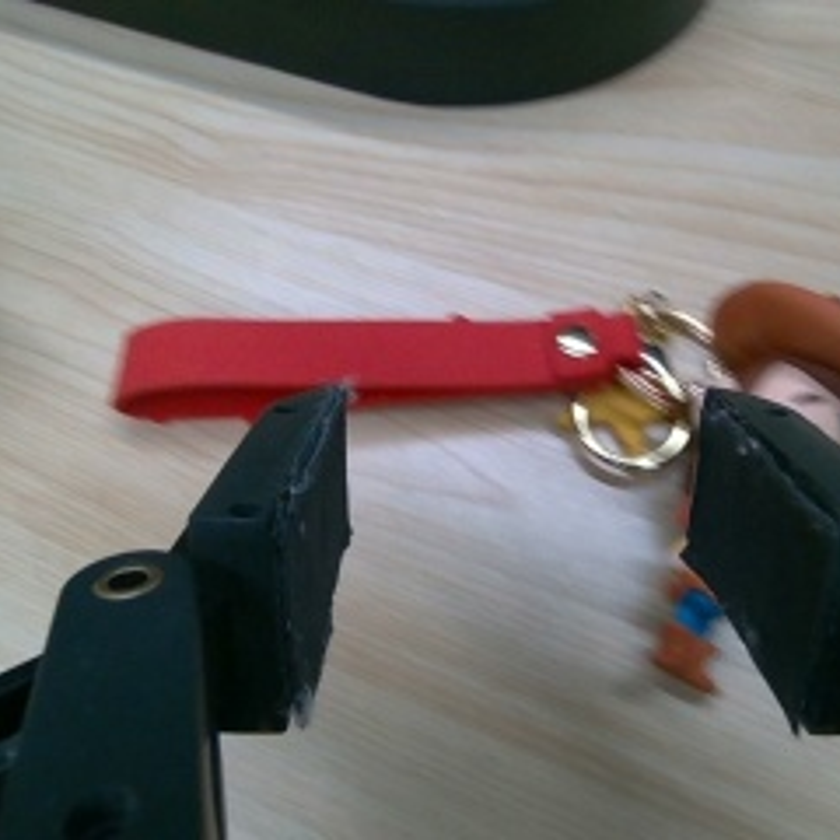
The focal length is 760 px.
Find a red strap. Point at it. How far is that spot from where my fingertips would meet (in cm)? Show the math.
Where the fingertips would meet: at (517, 464), depth ≈ 11.2 cm
Red strap: at (208, 365), depth ≈ 14.9 cm
Forward = object depth - fingertip depth = 14.9 - 11.2 = 3.7 cm
Right of the fingertips ≈ -5.8 cm
Down from the fingertips ≈ -1.7 cm
Distance = √(forward² + right² + down²) = √(3.7² + (-5.8)² + (-1.7)²) = 7.1 cm
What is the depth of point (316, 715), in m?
0.134
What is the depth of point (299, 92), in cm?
20.8
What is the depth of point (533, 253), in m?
0.179
